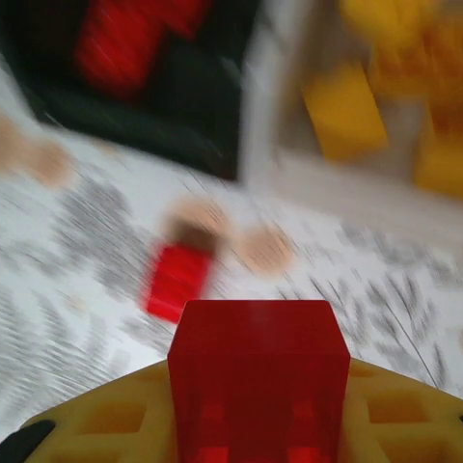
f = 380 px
1. Scanning upward from the bottom edge of the image, which of the smooth orange-yellow brick seen at 340,105 or the red lego seen at 259,367 do you hit last?
the smooth orange-yellow brick
2. In a mirrored copy of the camera image, which side of the smooth orange-yellow brick seen at 340,105 would the red lego seen at 259,367 appear on: left or right?
right
3. Which side of the smooth orange-yellow brick seen at 340,105 needs a block so the red lego seen at 259,367 can't slide sideways into it, left or right, from the camera's view?
left
4. If a background remover erased everything farther away than the nearer of the smooth orange-yellow brick seen at 340,105 and the red lego seen at 259,367, would the smooth orange-yellow brick seen at 340,105 be erased?
yes
